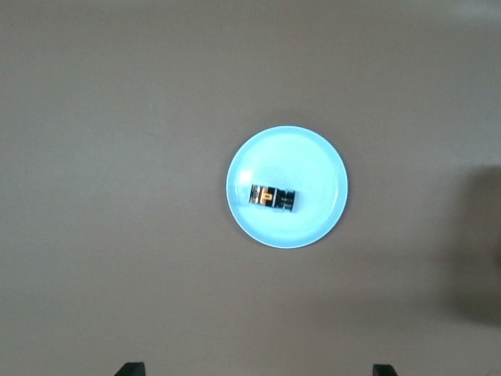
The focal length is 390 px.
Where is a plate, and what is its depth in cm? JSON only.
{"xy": [290, 228], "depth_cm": 60.8}
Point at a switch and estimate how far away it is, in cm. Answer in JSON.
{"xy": [272, 196], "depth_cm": 56.8}
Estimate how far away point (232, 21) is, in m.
0.582
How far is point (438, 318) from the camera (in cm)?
62.8
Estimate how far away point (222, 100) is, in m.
0.594
